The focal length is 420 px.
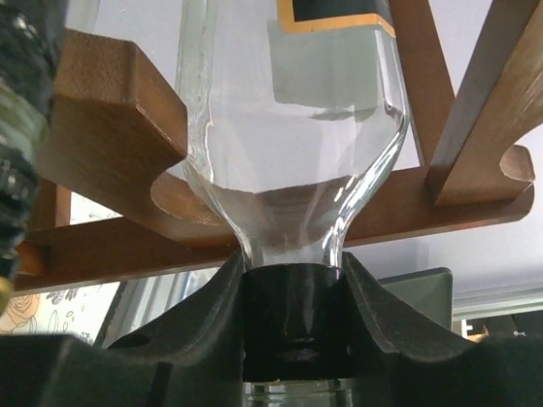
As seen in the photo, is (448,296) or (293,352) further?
(448,296)

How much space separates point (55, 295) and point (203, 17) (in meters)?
0.23

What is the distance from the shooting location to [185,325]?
0.273ft

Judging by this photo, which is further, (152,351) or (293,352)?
(293,352)

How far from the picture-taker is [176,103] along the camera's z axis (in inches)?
4.08

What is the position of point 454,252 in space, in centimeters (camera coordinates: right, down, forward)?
(27.9, 7.4, 61.4)

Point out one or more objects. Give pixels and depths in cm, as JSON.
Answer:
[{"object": "reddish-brown wine rack", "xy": [114, 134], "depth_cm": 9.4}]

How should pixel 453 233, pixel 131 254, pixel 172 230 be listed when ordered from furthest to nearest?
1. pixel 453 233
2. pixel 131 254
3. pixel 172 230

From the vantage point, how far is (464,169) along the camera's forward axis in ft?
0.46

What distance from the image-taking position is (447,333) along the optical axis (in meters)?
0.08

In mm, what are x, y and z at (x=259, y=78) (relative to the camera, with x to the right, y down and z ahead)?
(-3, -31, 105)

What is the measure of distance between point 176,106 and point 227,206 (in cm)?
2.8

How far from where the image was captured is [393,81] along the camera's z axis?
0.352ft

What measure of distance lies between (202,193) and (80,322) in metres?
0.23

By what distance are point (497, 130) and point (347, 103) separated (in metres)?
0.04

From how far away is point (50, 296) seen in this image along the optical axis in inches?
10.81

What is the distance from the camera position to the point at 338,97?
0.10m

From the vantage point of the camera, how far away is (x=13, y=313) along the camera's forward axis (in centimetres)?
24.2
